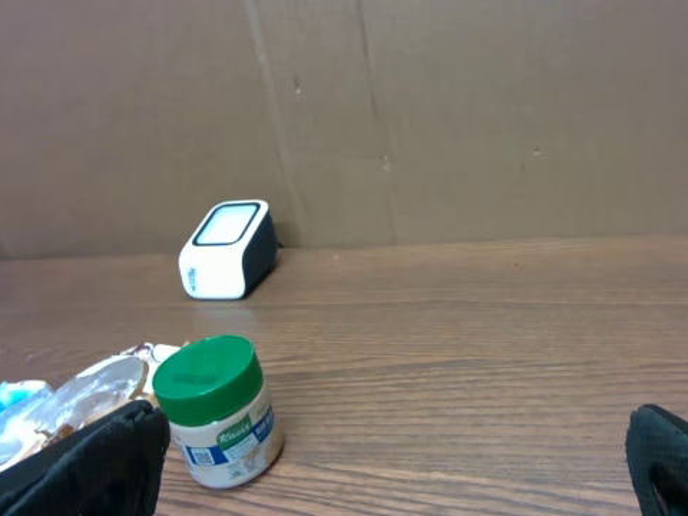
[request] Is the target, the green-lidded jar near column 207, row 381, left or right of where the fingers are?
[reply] For the green-lidded jar near column 207, row 381, it's left.
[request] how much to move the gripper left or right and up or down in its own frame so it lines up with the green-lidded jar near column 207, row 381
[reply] The gripper should go 12.5 centimeters to the left and 12.1 centimeters down.
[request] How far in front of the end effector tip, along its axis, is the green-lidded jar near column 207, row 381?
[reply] Something like 15.8 centimeters.
